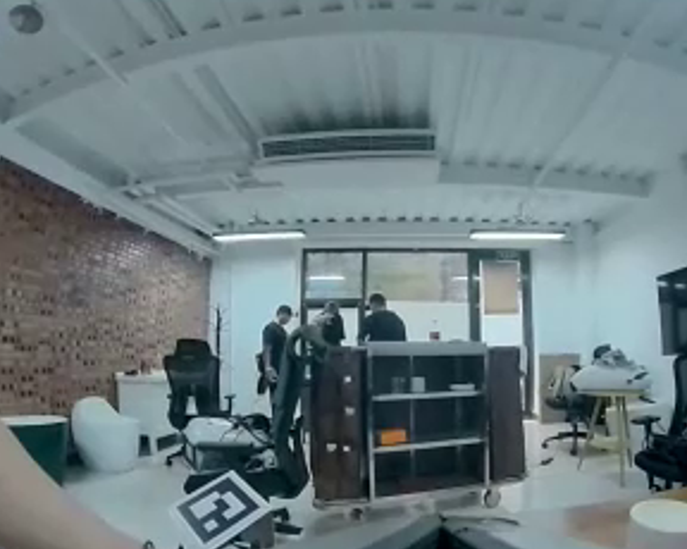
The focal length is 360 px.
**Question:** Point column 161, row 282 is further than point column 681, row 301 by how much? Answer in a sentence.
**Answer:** Compared with point column 681, row 301, point column 161, row 282 is farther from the lens by 2.43 m.

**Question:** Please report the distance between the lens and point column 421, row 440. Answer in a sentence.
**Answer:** The distance between the camera and point column 421, row 440 comes out to 1.93 m.

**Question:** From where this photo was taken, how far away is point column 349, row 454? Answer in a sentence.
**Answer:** Point column 349, row 454 has a depth from the camera of 1.77 m.

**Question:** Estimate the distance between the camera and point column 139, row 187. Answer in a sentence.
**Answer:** The distance between the camera and point column 139, row 187 comes out to 3.52 m.

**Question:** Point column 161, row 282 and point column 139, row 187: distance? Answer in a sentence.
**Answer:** The distance separating point column 161, row 282 and point column 139, row 187 is roughly 1.28 m.

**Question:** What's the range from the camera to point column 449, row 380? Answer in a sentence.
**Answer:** Seen from the camera, point column 449, row 380 lies at a depth of 2.09 m.

